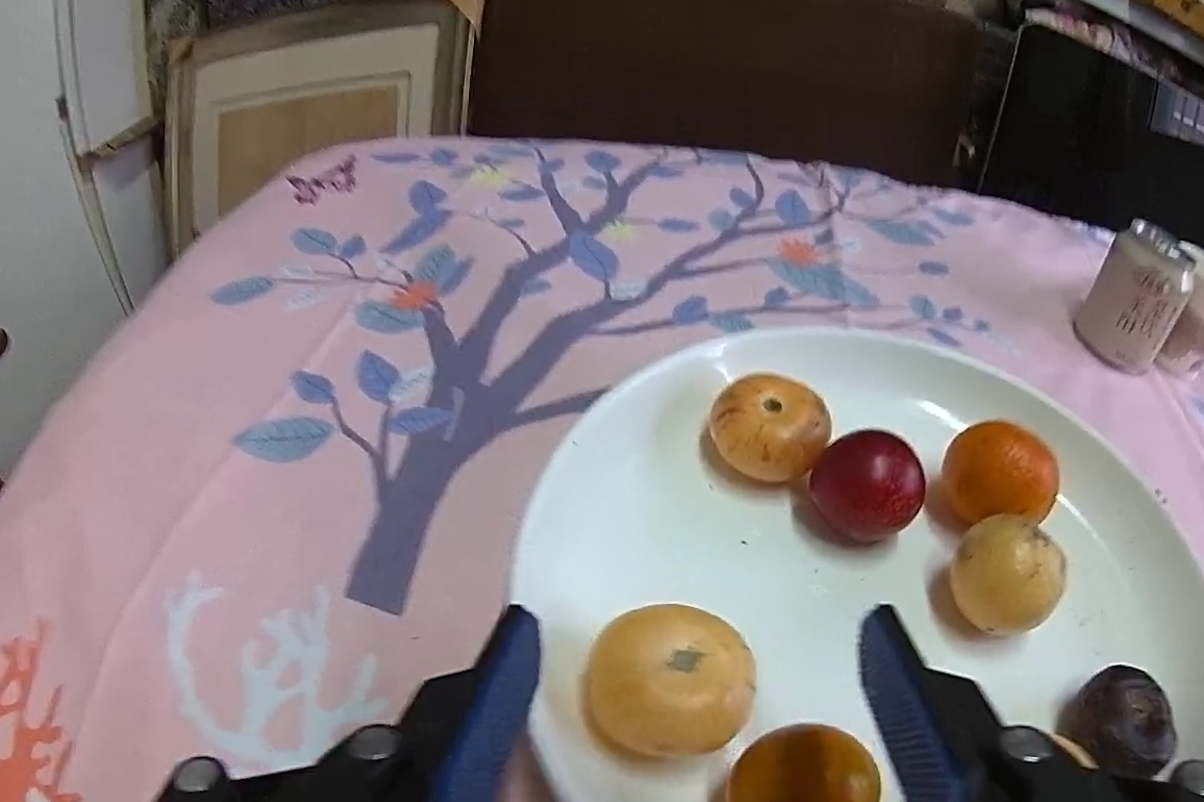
I'm wondering whether the yellow-orange fruit located at 672,681 is less wide than 73 millimetres.
yes
Compute the depth of the white plate located at 667,546 in camera coordinates. Answer in mm. Roughly is fine. Spell it out.
two hundred thirteen millimetres
Can you measure the yellow-orange fruit located at 672,681 to the white plate located at 667,546 in mm? Roughly is fine. Spell it out.
seventy millimetres
